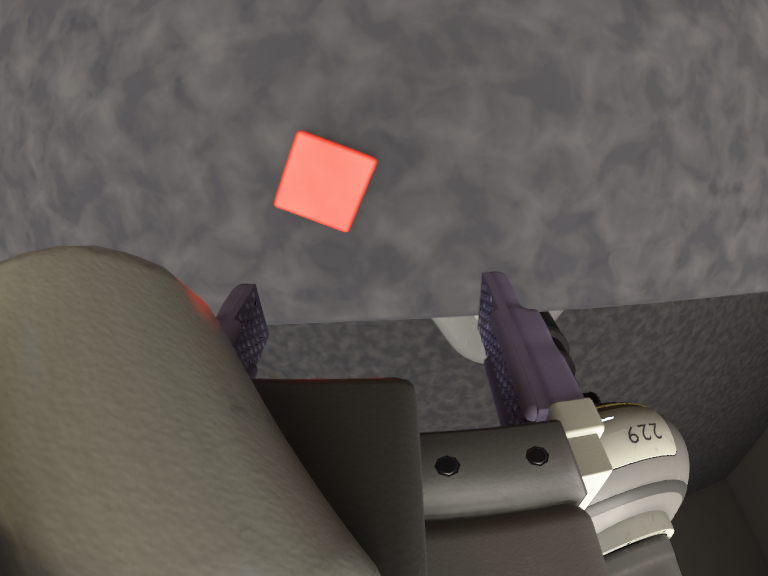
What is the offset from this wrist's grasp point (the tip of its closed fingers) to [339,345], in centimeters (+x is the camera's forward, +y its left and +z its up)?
(122.4, 16.1, -20.9)

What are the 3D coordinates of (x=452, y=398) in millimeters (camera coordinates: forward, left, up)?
(1523, -293, -473)

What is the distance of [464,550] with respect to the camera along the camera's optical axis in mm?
47

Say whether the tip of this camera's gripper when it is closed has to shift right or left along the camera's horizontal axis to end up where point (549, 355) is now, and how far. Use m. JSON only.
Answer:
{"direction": "right", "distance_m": 0.055}

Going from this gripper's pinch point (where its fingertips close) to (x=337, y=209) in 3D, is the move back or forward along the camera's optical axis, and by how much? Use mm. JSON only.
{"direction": "forward", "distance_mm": 144}

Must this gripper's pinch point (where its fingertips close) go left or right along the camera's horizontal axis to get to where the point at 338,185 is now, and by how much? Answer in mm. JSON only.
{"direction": "left", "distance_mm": 30}

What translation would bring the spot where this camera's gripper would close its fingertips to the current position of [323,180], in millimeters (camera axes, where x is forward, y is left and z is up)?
(132, 42, 95)

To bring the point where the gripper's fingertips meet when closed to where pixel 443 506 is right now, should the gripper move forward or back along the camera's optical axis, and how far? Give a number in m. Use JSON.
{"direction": "back", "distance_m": 0.102}

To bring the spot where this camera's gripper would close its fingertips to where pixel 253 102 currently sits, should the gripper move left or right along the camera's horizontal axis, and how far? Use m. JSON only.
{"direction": "left", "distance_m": 0.099}

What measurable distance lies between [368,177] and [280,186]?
0.242 ft

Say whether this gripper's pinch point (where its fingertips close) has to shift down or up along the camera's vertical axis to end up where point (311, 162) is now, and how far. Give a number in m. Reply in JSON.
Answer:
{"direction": "up", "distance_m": 0.108}

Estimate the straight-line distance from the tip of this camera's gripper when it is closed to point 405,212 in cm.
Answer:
17.1

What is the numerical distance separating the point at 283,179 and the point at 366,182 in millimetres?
69

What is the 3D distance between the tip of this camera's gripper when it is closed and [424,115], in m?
0.185

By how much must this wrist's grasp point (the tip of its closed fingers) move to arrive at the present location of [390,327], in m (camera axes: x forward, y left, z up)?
(1.178, -0.030, -0.135)

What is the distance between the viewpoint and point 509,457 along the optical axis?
0.063 m

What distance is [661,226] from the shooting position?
12.07 inches

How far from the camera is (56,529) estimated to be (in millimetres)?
10

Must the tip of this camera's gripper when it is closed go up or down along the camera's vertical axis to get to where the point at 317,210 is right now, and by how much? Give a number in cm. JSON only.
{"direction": "up", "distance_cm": 7.2}

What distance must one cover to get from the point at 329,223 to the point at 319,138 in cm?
7.2
